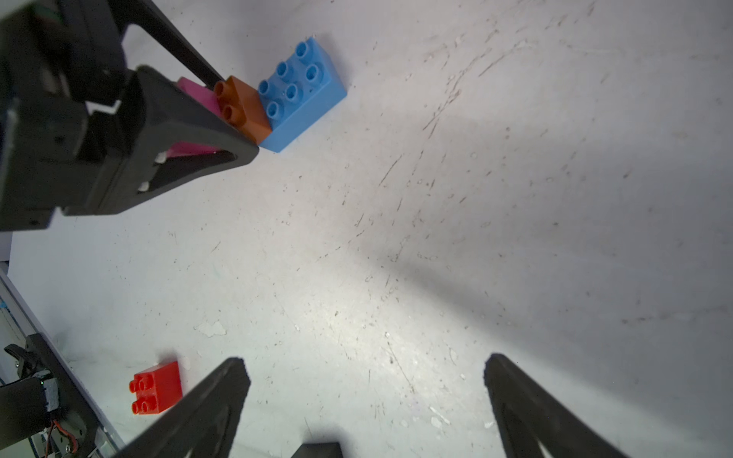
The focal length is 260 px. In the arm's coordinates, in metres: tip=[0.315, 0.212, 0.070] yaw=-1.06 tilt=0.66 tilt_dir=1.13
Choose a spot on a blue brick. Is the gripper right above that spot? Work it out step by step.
Blue brick: at (304, 89)
Going straight down, the gripper lands at: (403, 326)
Error right in the picture ≈ -0.054 m
Error up in the picture ≈ 0.128 m
Picture right, in the arm's axes = (cos(yaw), sin(yaw)) = (cos(-1.06), sin(-1.06)) = (0.489, -0.872)
Picture up, in the arm's axes = (-sin(yaw), cos(yaw)) = (0.872, 0.489)
Move = error right × picture right + error up × picture up = -0.054 × (0.489, -0.872) + 0.128 × (0.872, 0.489) = (0.085, 0.110) m
Target = tip + move = (0.315, 0.212) + (0.085, 0.110) = (0.400, 0.322) m
Length of the move = √(0.085² + 0.110²) = 0.139 m
Lined up (within 0.02 m)? 0.139 ≥ 0.02, so no
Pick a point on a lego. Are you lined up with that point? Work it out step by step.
Lego: at (156, 384)
Going straight down, the gripper lands at: (403, 326)
Error right in the picture ≈ -0.207 m
Error up in the picture ≈ -0.069 m
Picture right, in the arm's axes = (cos(yaw), sin(yaw)) = (cos(-1.06), sin(-1.06)) = (0.489, -0.872)
Picture up, in the arm's axes = (-sin(yaw), cos(yaw)) = (0.872, 0.489)
Move = error right × picture right + error up × picture up = -0.207 × (0.489, -0.872) + (-0.069) × (0.872, 0.489) = (-0.161, 0.147) m
Target = tip + move = (0.315, 0.212) + (-0.161, 0.147) = (0.154, 0.359) m
Length of the move = √((-0.161)² + 0.147²) = 0.218 m
Lined up (within 0.02 m)? 0.218 ≥ 0.02, so no
